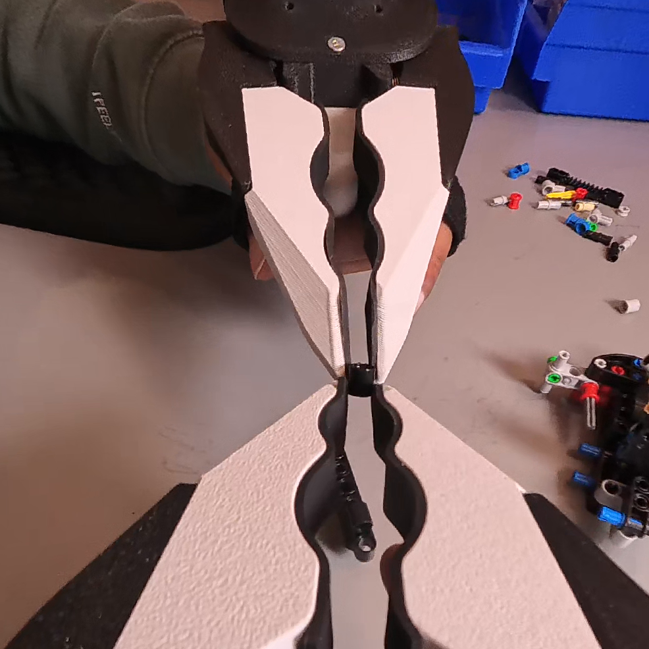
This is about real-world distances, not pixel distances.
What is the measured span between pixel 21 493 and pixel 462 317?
0.219m

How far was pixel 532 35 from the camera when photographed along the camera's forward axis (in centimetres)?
48.5

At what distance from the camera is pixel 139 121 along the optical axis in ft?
1.032

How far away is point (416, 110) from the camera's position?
19.2 cm

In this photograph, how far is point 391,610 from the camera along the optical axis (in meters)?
0.067

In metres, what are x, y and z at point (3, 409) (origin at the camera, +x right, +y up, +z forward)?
(-0.135, -0.039, 0.233)

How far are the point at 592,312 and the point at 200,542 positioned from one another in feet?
0.902

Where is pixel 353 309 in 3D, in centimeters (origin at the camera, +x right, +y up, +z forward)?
(1.6, 0.4, 28.0)

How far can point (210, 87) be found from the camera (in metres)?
0.195

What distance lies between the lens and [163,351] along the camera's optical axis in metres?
0.262

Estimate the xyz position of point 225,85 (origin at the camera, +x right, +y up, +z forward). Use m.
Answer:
(-0.031, 0.073, 0.196)

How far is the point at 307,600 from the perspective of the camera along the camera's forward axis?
68 mm

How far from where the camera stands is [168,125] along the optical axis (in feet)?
1.007

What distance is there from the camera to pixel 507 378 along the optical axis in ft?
0.831
